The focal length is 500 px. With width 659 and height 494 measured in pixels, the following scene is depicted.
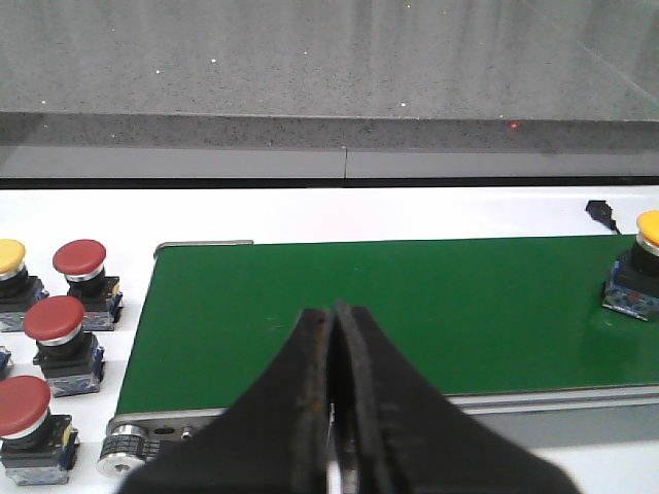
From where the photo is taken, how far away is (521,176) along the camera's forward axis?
63.3 centimetres

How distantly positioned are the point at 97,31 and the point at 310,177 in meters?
0.39

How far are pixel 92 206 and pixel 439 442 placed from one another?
1.879ft

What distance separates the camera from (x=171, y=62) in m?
0.65

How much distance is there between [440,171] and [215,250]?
0.32 metres

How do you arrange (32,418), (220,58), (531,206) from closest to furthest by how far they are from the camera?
(32,418) → (531,206) → (220,58)

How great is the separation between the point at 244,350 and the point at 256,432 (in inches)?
11.10

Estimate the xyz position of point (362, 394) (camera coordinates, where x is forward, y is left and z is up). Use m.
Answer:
(0.079, -0.005, -0.027)

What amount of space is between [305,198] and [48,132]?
28.4 cm

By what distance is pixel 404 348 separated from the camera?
1.129 ft

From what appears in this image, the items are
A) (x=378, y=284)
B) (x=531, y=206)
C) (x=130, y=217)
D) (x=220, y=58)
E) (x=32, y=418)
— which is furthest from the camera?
(x=220, y=58)

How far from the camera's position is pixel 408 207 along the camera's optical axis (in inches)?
23.17

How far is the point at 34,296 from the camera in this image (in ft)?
1.36

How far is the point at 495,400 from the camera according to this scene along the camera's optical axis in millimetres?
320

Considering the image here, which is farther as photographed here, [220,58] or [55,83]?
[220,58]

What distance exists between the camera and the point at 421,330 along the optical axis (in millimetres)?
356

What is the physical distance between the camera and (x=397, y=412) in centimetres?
7.1

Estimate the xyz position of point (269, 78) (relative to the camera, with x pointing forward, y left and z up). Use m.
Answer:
(0.624, 0.075, 0.179)

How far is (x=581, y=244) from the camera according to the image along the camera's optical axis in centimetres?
43.8

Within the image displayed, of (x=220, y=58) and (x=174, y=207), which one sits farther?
(x=220, y=58)

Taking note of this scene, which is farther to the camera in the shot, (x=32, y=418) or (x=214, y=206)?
(x=214, y=206)

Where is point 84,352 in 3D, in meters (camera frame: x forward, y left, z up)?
(0.366, 0.177, -0.092)

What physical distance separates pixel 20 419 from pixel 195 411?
0.319 ft
